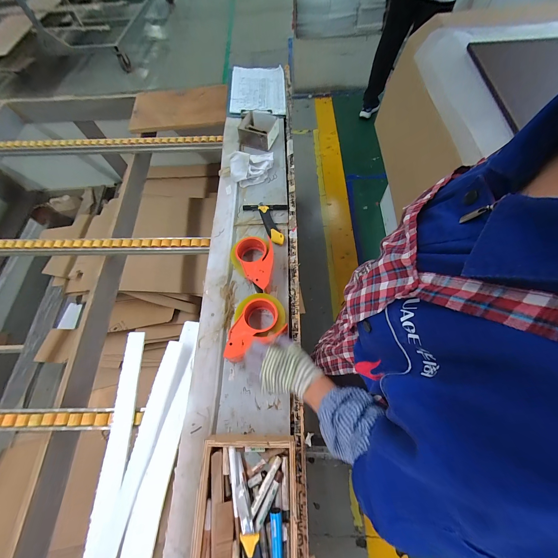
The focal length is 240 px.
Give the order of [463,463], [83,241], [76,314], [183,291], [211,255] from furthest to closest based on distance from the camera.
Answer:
[76,314] → [183,291] → [83,241] → [211,255] → [463,463]

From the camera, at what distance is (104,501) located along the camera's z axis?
475 millimetres

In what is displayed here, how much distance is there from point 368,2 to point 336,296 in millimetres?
2223

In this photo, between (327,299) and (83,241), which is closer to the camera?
(83,241)

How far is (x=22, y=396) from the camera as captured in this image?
1.086 m

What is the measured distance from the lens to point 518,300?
0.149m

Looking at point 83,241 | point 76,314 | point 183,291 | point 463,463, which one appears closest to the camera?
point 463,463

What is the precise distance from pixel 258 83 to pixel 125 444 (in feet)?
4.171

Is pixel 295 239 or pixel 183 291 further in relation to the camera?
pixel 183 291

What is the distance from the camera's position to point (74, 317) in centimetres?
126.0

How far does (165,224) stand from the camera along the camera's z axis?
5.500ft

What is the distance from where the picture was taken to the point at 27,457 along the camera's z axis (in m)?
0.931

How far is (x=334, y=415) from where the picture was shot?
1.144ft

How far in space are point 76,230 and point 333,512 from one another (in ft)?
6.899

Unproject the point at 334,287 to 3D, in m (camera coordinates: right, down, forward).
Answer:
(0.339, 0.052, 1.467)

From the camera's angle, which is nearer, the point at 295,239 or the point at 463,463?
the point at 463,463

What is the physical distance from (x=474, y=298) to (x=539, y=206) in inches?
2.56

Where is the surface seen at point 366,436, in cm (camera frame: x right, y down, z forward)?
(11.4, 20.6, 31.6)

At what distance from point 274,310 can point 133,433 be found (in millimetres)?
404

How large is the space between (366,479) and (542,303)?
0.749 ft

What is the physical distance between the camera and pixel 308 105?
2.279 metres

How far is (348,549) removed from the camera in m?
0.990

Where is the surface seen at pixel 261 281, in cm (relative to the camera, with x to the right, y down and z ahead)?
(-4.1, 0.5, 56.8)
